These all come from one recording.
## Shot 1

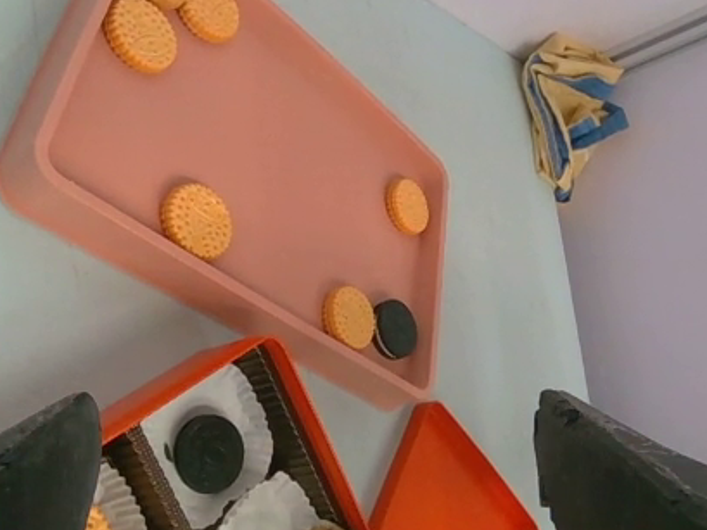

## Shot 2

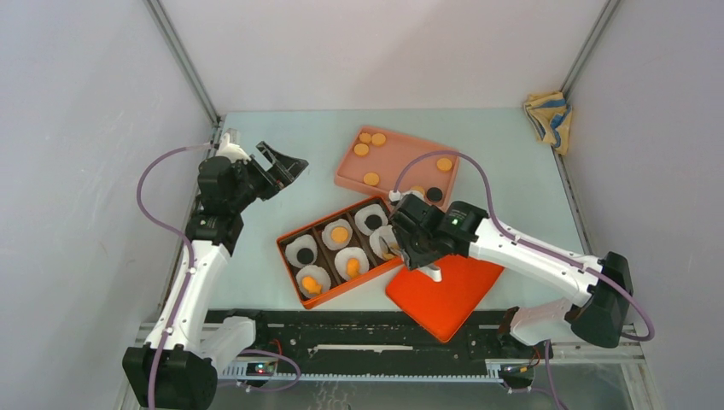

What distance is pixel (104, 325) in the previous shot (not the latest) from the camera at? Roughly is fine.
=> approx. 41cm
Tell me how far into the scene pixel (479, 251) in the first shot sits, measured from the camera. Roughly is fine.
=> approx. 76cm
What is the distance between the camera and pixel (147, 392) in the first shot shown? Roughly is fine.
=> approx. 39cm
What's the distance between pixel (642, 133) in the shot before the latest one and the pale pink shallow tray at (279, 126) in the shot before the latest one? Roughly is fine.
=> approx. 58cm
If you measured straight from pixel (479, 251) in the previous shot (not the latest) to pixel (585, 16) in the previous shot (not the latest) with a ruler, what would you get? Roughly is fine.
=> approx. 33cm
